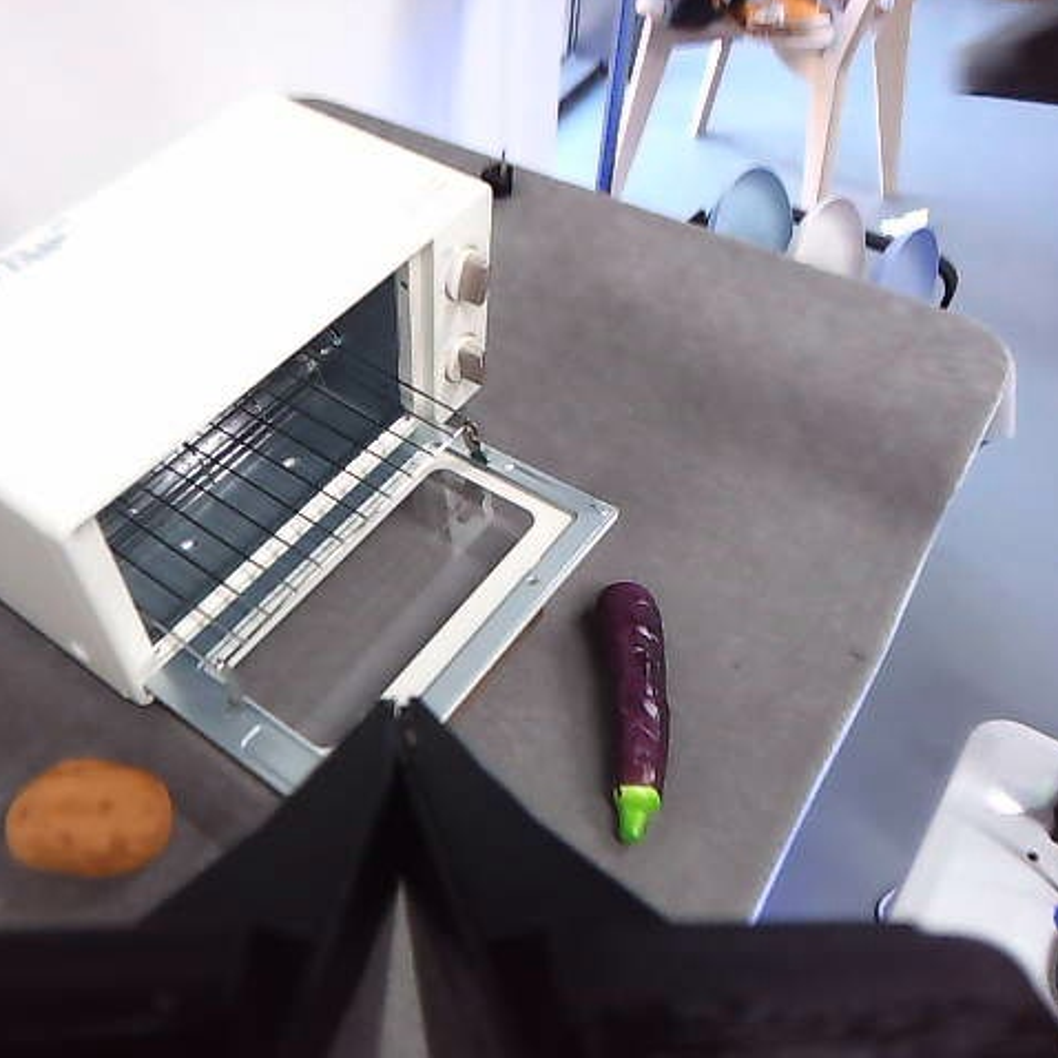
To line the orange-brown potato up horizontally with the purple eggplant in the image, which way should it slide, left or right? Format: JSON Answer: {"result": "right"}
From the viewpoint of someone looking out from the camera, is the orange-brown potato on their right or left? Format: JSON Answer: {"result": "left"}
